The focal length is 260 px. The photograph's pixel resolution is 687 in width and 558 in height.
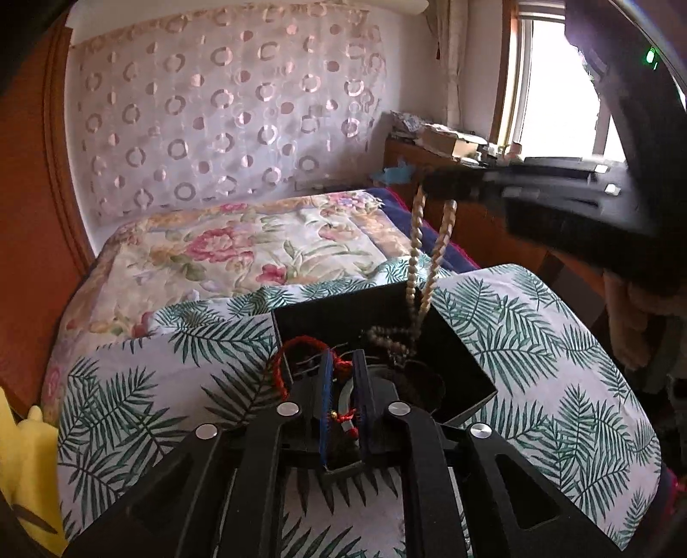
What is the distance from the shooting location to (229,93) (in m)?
1.241

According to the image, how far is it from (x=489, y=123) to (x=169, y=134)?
2215 millimetres

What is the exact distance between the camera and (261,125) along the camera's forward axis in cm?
148.8

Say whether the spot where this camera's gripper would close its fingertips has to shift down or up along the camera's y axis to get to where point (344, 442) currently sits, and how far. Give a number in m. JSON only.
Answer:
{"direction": "down", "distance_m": 0.067}

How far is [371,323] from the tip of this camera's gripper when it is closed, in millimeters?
108

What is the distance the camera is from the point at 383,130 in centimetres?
184.7

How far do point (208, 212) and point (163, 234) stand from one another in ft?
0.826

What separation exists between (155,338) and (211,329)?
0.068 meters

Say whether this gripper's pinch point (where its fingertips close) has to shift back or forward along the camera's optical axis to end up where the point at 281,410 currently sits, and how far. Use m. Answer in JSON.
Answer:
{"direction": "back", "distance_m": 0.054}

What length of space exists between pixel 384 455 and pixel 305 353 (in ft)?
0.506

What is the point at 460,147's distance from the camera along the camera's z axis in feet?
4.505

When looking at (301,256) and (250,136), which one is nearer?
(301,256)

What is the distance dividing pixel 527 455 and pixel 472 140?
1791 millimetres

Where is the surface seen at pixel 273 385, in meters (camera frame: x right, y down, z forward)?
(-0.058, 0.078, 0.206)

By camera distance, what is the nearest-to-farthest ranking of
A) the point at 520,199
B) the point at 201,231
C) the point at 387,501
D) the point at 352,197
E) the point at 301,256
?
1. the point at 520,199
2. the point at 387,501
3. the point at 301,256
4. the point at 201,231
5. the point at 352,197

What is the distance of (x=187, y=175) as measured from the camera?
1.471 metres

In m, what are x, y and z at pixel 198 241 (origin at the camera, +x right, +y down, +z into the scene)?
(-0.563, -0.198, 0.902)

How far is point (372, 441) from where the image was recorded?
0.228ft

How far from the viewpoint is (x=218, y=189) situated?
1648mm

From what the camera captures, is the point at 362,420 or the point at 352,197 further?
the point at 352,197

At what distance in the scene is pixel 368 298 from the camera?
22.2 centimetres

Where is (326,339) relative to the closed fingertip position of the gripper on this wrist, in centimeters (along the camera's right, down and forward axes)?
(-1.4, 0.6, 9.3)

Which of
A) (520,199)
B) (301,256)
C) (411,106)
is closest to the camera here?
(520,199)

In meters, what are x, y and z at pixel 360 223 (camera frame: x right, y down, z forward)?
(0.072, -0.289, 1.088)

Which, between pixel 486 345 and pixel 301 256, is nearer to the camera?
pixel 486 345

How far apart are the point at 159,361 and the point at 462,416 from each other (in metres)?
0.263

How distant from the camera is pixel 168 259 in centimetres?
78.9
